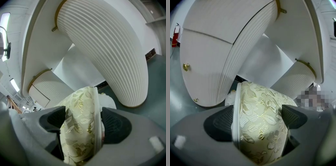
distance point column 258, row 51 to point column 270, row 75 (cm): 38.3
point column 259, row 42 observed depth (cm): 46.0
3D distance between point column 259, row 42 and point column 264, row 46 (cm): 8.1
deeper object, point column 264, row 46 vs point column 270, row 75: point column 270, row 75
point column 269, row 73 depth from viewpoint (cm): 69.9
